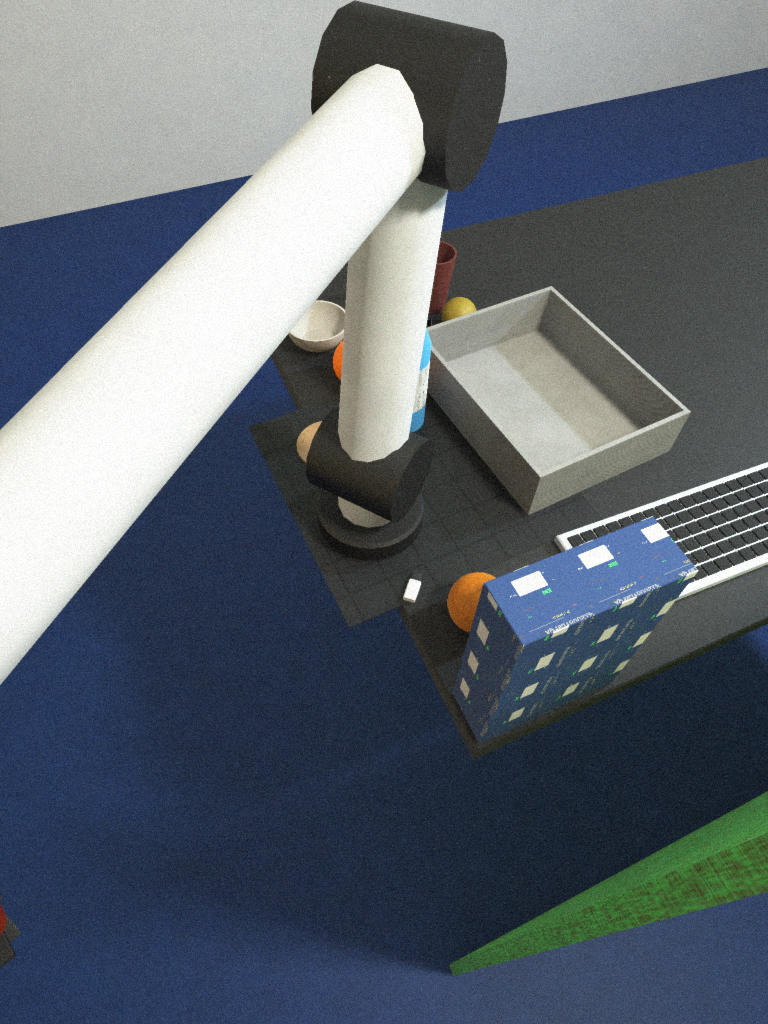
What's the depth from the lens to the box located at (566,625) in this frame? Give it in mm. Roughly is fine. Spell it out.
five hundred fifteen millimetres
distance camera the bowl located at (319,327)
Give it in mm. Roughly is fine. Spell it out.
one thousand eighty-four millimetres
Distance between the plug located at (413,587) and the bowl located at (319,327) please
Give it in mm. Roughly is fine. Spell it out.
five hundred five millimetres
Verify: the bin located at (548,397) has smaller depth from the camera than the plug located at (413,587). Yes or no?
no
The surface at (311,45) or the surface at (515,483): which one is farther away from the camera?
the surface at (311,45)
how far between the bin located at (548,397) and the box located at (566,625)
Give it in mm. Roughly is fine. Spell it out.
five hundred sixty-four millimetres
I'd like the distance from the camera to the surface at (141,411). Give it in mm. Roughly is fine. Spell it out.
three hundred forty-one millimetres
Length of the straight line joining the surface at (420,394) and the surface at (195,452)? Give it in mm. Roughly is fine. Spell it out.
one thousand four hundred three millimetres
